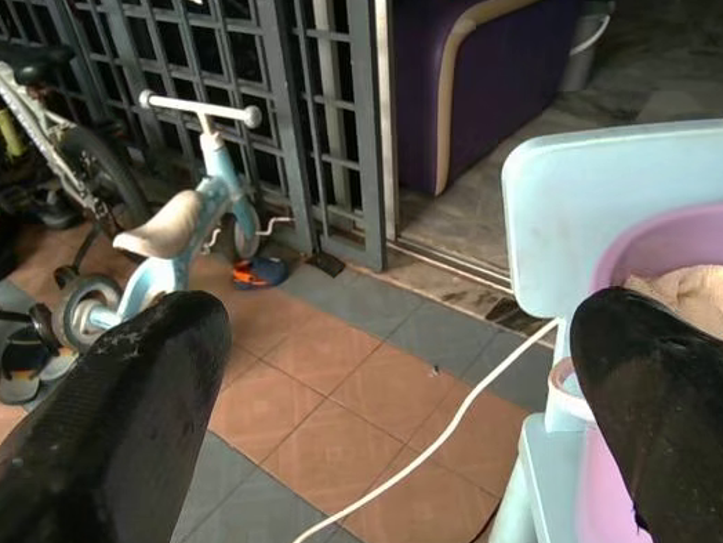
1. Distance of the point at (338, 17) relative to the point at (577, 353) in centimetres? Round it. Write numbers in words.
One hundred twenty-one centimetres
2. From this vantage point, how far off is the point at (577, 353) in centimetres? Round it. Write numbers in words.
Ten centimetres
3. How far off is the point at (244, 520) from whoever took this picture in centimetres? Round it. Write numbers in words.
Ninety-five centimetres
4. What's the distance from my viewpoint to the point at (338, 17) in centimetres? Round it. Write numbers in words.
One hundred eighteen centimetres
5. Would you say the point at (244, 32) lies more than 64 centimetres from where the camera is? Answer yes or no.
Yes
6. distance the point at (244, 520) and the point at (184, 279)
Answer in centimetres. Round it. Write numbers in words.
Fifty-three centimetres
